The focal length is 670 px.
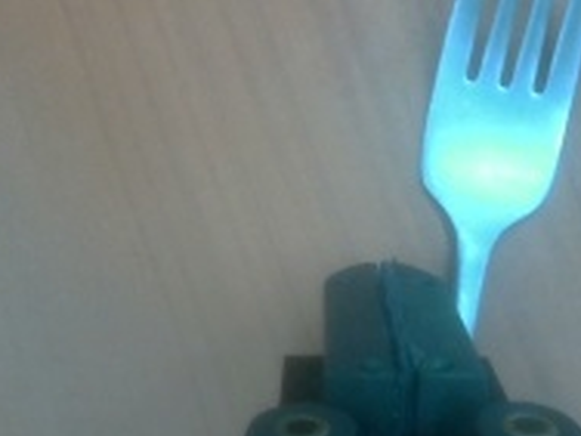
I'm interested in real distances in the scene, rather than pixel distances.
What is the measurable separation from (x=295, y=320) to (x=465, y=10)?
0.07 metres

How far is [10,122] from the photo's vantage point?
0.14 meters

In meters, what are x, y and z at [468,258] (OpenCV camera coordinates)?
(0.032, 0.007, 0.120)

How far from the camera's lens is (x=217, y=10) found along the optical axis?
0.446 feet

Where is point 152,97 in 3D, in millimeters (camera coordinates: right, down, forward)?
(-27, -23, 134)

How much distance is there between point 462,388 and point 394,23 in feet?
0.27

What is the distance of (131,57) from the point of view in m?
0.14

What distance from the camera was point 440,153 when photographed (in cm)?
12.4

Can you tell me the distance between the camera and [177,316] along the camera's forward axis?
0.13 metres

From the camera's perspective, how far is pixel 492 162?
0.12m

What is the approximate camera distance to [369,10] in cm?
13.3

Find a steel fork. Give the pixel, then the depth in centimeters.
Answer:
(505, 97), 12.5 centimeters

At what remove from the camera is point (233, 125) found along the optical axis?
0.13 meters

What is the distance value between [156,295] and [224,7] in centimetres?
5.8
